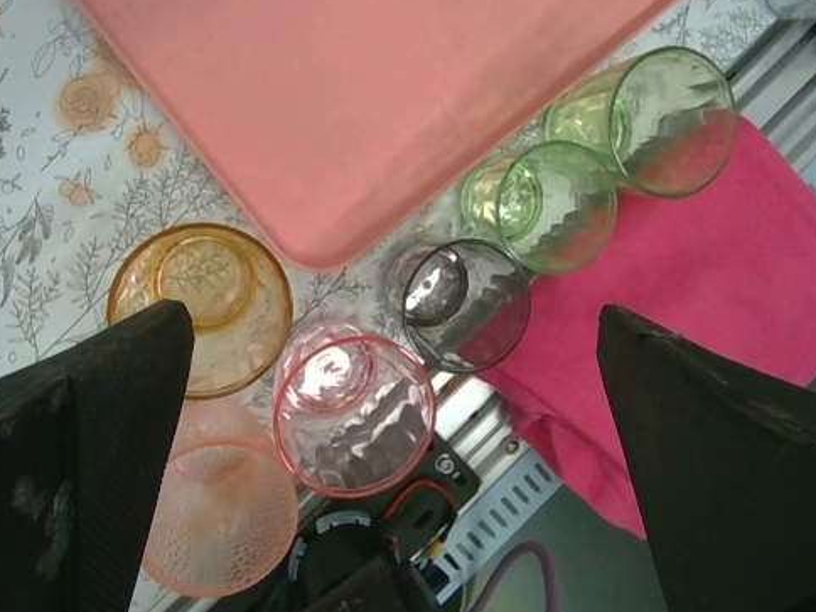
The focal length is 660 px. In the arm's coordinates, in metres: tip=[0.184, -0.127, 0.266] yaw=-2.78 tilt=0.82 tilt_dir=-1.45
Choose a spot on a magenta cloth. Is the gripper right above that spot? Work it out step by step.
Magenta cloth: at (747, 267)
Where the gripper would land: (288, 233)
Offset right in the picture ≈ 0.304 m
Offset up in the picture ≈ -0.025 m
Picture right, in the arm's axes = (cos(yaw), sin(yaw)) = (cos(-2.78), sin(-2.78)) = (-0.935, -0.354)
Picture up, in the arm's axes = (-sin(yaw), cos(yaw)) = (0.354, -0.935)
Move = offset right * picture right + offset up * picture up = 0.304 * (-0.935, -0.354) + (-0.025) * (0.354, -0.935) = (-0.293, -0.084) m
New position = tip + move = (0.184, -0.127) + (-0.293, -0.084) = (-0.109, -0.211) m
Distance to move = sqrt((-0.293)^2 + (-0.084)^2) = 0.305 m
Lined up (within 0.02 m)? 0.305 >= 0.02, so no
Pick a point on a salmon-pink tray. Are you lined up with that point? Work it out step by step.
Salmon-pink tray: at (346, 5)
Where the gripper would land: (288, 233)
Offset right in the picture ≈ 0.036 m
Offset up in the picture ≈ 0.137 m
Picture right, in the arm's axes = (cos(yaw), sin(yaw)) = (cos(-2.78), sin(-2.78)) = (-0.935, -0.354)
Picture up, in the arm's axes = (-sin(yaw), cos(yaw)) = (0.354, -0.935)
Move = offset right * picture right + offset up * picture up = 0.036 * (-0.935, -0.354) + 0.137 * (0.354, -0.935) = (0.015, -0.141) m
New position = tip + move = (0.184, -0.127) + (0.015, -0.141) = (0.199, -0.268) m
Distance to move = sqrt(0.015^2 + (-0.141)^2) = 0.142 m
Lined up (within 0.02 m)? 0.142 >= 0.02, so no
